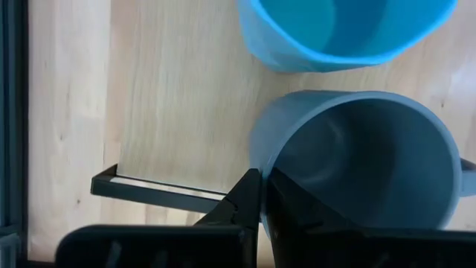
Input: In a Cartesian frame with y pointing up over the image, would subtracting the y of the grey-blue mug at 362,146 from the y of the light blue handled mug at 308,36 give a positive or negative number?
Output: positive
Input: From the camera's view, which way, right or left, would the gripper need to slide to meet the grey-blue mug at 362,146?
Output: right
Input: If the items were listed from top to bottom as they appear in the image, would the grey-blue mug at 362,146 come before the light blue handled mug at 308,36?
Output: no
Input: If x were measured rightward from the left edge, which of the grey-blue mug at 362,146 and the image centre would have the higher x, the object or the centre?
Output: the object
